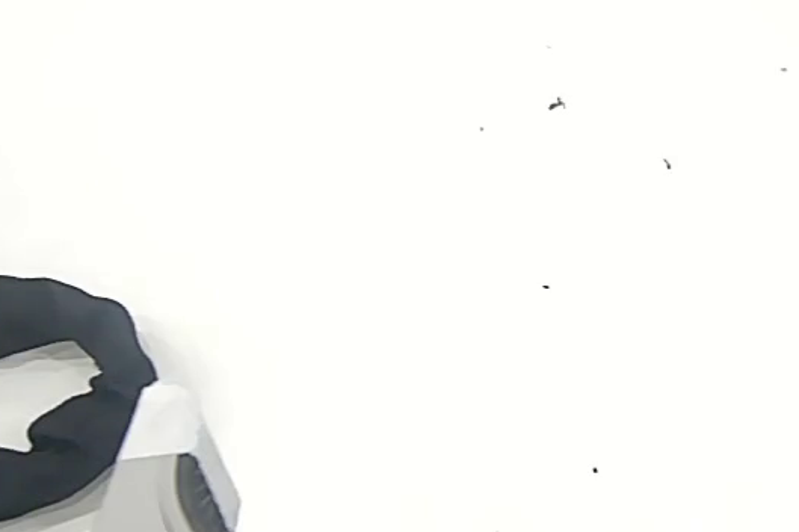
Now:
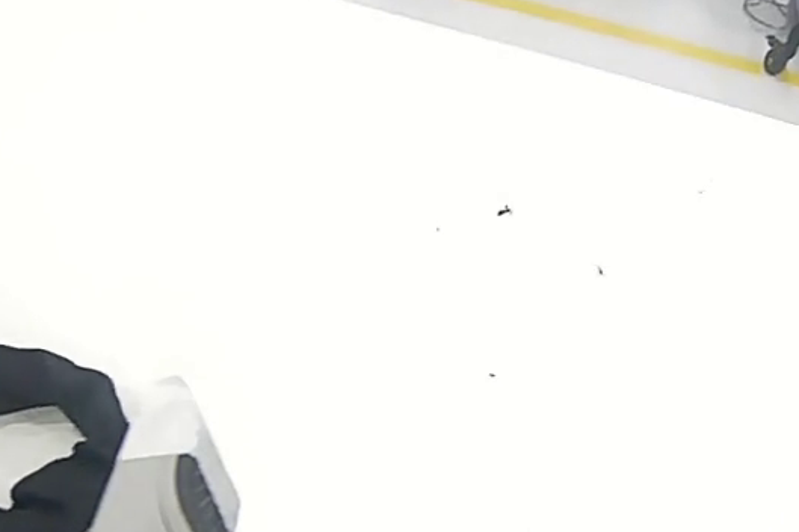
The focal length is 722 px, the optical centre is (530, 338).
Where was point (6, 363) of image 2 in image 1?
[13, 296]
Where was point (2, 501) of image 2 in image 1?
[18, 443]
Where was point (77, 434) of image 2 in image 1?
[94, 367]
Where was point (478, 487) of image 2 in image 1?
[532, 411]
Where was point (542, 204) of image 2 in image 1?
[598, 104]
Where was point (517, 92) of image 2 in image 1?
out of view
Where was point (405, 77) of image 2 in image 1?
out of view
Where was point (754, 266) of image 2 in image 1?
out of view
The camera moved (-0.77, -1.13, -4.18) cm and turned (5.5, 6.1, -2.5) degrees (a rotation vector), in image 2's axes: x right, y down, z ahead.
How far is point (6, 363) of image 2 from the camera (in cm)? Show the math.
Same point in image 1: (13, 296)
Lens distortion: too large to triangulate
Depth by eye ~ 28.5 cm
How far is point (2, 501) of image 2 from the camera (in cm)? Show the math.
Same point in image 1: (18, 443)
Lens distortion: too large to triangulate
Depth by eye ~ 27.5 cm
